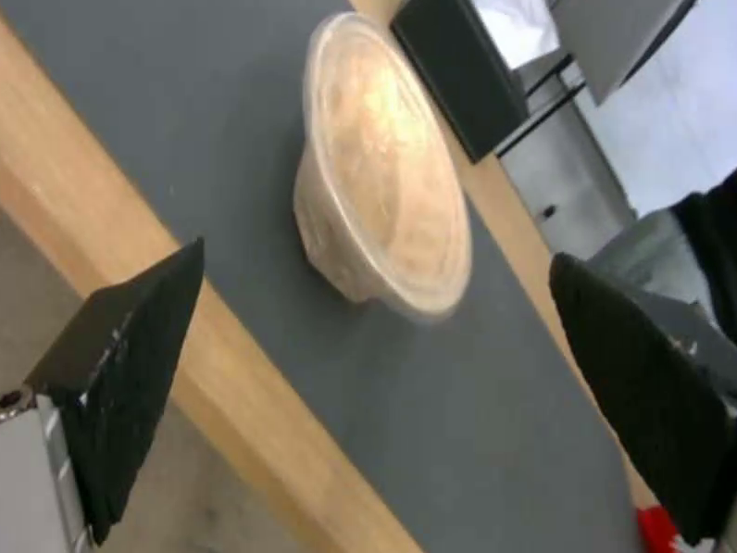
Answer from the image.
Q: So how far is point [641, 150] from the bowl located at [380, 166]? A rough figure will do.
A: 2.79 m
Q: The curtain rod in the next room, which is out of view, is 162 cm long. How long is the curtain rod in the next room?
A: 162 cm
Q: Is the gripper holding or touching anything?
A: No, the gripper's fingers are open and don't appear to be holding anything.
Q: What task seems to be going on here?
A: Probably picking up or placing a lidded tub
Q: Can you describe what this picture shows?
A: A round tub with a clear lid sits on a dark grey tabletop with light wooden edges, with two black gripper fingers reaching in from the sides and part of a room in the background.
Q: Point [641, 150] vs point [583, 522], which is nearer the lens?
A: point [583, 522]
Q: Find which of point [280, 217] and the bowl located at [380, 166] lies farther from the camera.
A: the bowl located at [380, 166]
Q: How far away does point [483, 361] sit from the point where this was shot? A rough figure will do.
A: 0.44 m
